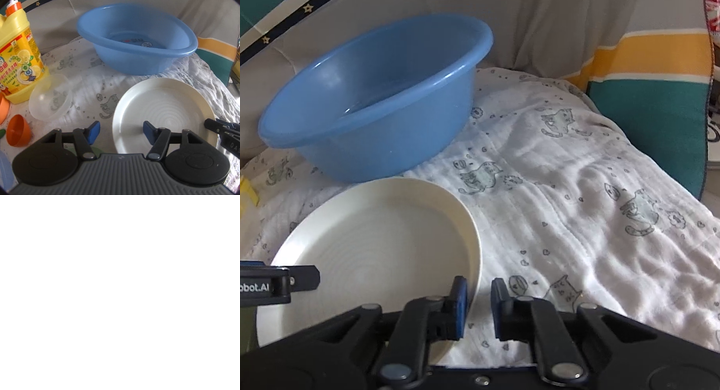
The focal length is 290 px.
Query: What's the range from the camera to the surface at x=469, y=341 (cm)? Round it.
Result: The depth is 13cm.
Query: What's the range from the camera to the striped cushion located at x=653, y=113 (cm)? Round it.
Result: The depth is 27cm.
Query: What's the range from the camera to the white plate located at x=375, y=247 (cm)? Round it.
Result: The depth is 18cm.
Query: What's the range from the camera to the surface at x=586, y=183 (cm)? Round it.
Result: The depth is 18cm.
